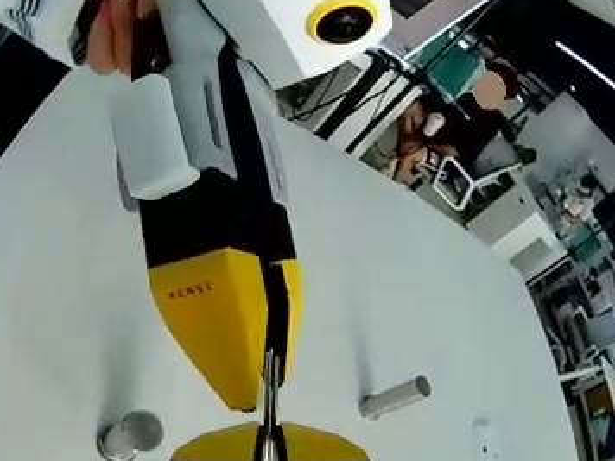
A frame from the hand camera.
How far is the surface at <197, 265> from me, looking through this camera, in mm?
93 mm.
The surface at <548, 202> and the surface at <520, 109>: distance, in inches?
81.9 in.
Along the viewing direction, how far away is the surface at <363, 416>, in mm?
293 mm.
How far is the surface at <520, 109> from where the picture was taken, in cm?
490.9 cm.
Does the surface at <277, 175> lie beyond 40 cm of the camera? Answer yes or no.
No.
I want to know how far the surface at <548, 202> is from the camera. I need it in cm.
365.6 cm.
